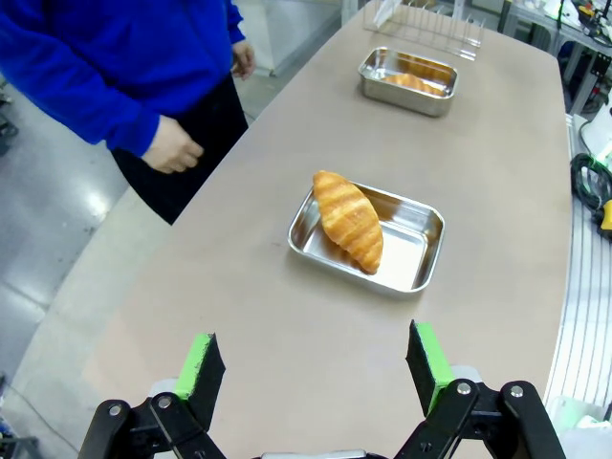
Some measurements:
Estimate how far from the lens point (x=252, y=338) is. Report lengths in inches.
16.7 inches.
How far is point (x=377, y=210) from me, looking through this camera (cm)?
48.7 centimeters.
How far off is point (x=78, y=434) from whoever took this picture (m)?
1.139 meters.
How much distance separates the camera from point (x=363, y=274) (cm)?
41.8 centimeters.
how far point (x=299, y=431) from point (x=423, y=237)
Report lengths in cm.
30.8 centimeters.
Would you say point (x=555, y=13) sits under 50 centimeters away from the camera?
No.
